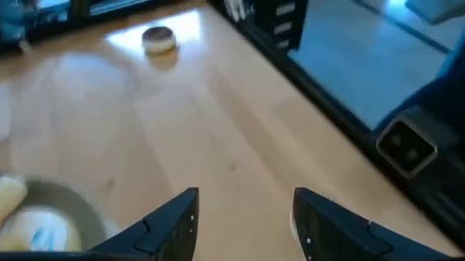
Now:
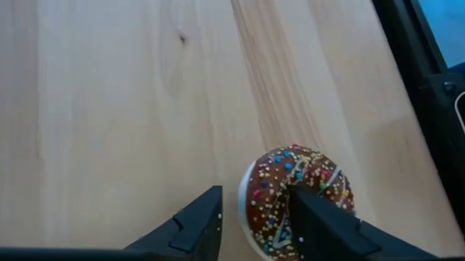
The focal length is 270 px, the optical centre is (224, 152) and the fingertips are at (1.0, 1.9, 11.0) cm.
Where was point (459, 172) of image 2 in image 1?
[406, 180]
